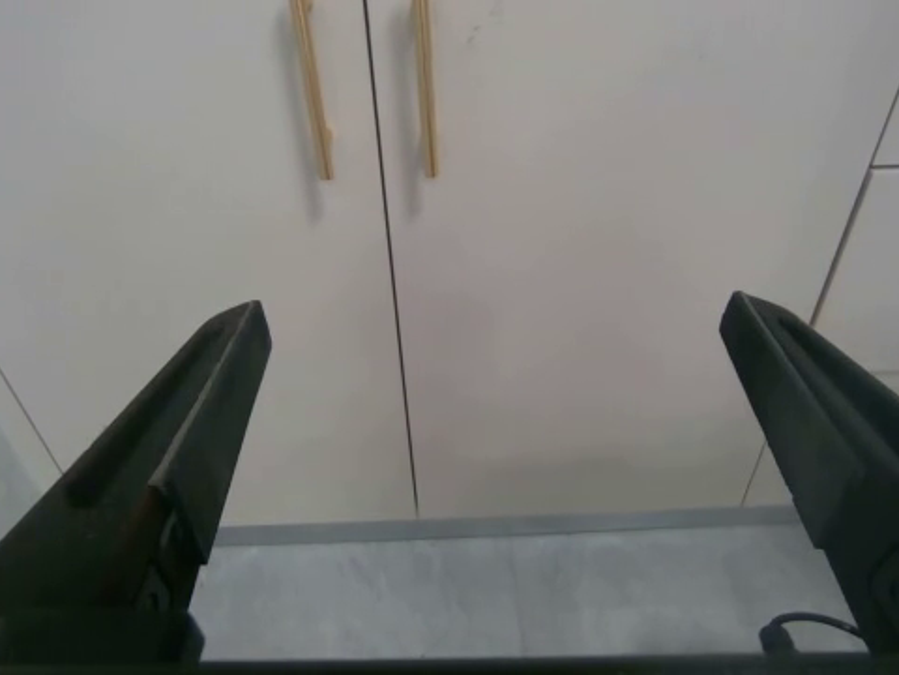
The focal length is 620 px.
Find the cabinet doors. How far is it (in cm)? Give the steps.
Position in the image: (607, 280)
Endpoints: (396, 258), (830, 258)
Size in pixels = 830 - 396 = 434 px
True size ≈ 39.7 cm
Depth = focal length · true size / size in pixels = 620 · 39.7 / 434 = 56.7 cm
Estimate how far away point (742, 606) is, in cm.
77.2
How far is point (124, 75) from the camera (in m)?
0.452
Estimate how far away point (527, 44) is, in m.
0.443
